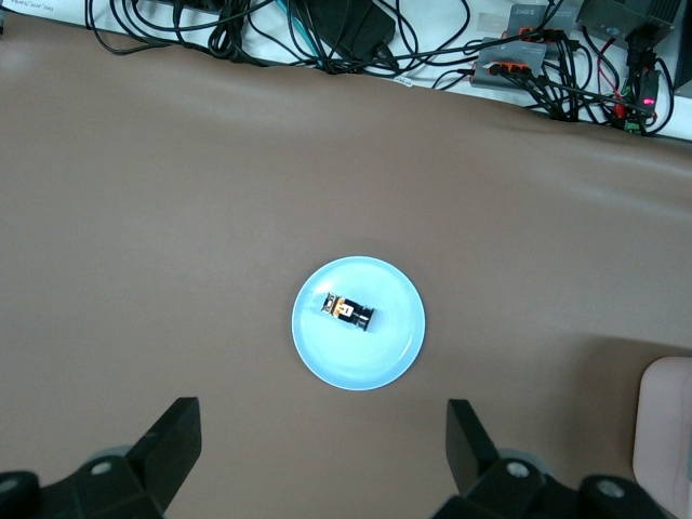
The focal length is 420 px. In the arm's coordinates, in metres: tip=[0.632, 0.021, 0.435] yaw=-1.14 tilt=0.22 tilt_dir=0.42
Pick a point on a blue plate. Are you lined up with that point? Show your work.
Blue plate: pixel (354, 359)
Where the gripper would land: (343, 347)
Gap right in the picture ≈ 0.015 m
Gap up in the picture ≈ -0.017 m
Picture right, in the arm's axes = (cos(yaw), sin(yaw)) = (cos(-1.14), sin(-1.14)) = (0.418, -0.909)
Picture up, in the arm's axes = (-sin(yaw), cos(yaw)) = (0.909, 0.418)
Move = gap right * picture right + gap up * picture up = 0.015 * (0.418, -0.909) + (-0.017) * (0.909, 0.418) = (-0.009, -0.021) m
Goal = tip + move = (0.632, 0.021) + (-0.009, -0.021) = (0.623, 0.000) m
Distance to move = sqrt((-0.009)^2 + (-0.021)^2) = 0.023 m
Lined up (within 0.02 m)? 0.023 >= 0.02, so no
